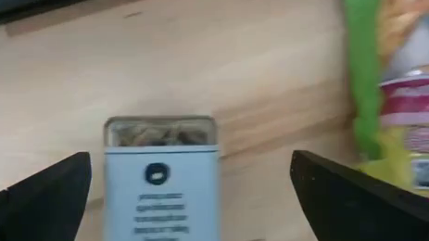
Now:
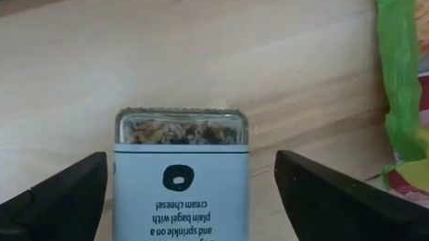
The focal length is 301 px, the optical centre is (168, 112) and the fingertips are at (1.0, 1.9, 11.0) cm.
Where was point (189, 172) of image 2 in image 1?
[166, 169]
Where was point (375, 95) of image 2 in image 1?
[342, 102]
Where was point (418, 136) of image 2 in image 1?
[378, 138]
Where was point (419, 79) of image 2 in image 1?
[381, 87]
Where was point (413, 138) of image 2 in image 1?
[375, 140]
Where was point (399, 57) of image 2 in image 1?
[364, 68]
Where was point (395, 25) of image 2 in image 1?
[361, 40]
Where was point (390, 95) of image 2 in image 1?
[358, 102]
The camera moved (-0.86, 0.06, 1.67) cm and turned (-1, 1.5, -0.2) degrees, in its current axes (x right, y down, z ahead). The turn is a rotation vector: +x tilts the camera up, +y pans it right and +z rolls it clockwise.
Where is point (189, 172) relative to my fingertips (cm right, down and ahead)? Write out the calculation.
Same point in image 1: (166, 169)
Lens distortion: small
With the camera's turn undone = (166, 169) rotated by (1, -1.5, 0.2) degrees = (158, 164)
Shift in x = 158 - 189 = -31 px
Pixels from centre = 158 - 168 = -10 px
Depth = (focal length * move right - pixels from centre * move ahead) / shift = (301 * (-0.86) - (-10) * 1.67) / (-31) = (-258.86 - (-16.7)) / (-31) = -242.16 / (-31) = 7.8 cm
Right of the camera = (x - centre x) * depth / focal length = (189 - 168) * 7.8 / 301 = 0.5 cm
Down from the camera = (y - centre y) * depth / focal length = (172 - 112) * 7.8 / 301 = 1.6 cm
From the fingertips = (right, down, depth) - fingertips = (0.5, 1.6, 7.8) - (1.0, 1.9, 11.0) = (-0.5, -0.3, -3.2) cm
Between the fingers? maybe
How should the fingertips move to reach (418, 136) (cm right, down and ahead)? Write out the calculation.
Same point in image 1: (378, 138)
Lens distortion: small
With the camera's turn undone = (378, 138) rotated by (1, -1.5, 0.2) degrees = (366, 133)
Shift in x = 366 - 418 = -52 px
Pixels from centre = 366 - 168 = 198 px
Depth = (focal length * move right - pixels from centre * move ahead) / shift = (301 * (-0.86) - 198 * 1.67) / (-52) = (-258.86 - 330.66) / (-52) = -589.52 / (-52) = 11.3 cm
Right of the camera = (x - centre x) * depth / focal length = (418 - 168) * 11.3 / 301 = 9.4 cm
Down from the camera = (y - centre y) * depth / focal length = (136 - 112) * 11.3 / 301 = 0.9 cm
From the fingertips = (right, down, depth) - fingertips = (9.4, 0.9, 11.3) - (1.0, 1.9, 11.0) = (8.4, -1.0, 0.3) cm
Between the fingers? no
